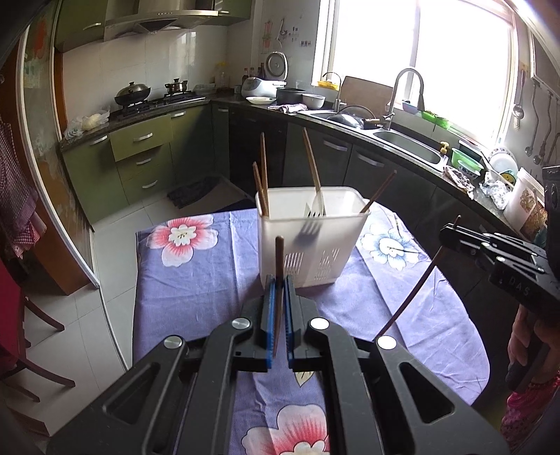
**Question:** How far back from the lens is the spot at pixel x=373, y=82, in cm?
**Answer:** Its depth is about 110.8 centimetres.

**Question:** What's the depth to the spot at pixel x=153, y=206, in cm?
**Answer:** It's about 167.3 centimetres away.

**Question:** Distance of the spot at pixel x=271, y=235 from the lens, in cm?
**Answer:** Maybe 25.7 centimetres.

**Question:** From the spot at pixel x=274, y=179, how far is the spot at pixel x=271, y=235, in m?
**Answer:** 1.208 metres

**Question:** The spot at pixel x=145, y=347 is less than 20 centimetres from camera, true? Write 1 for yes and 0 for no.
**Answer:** 0

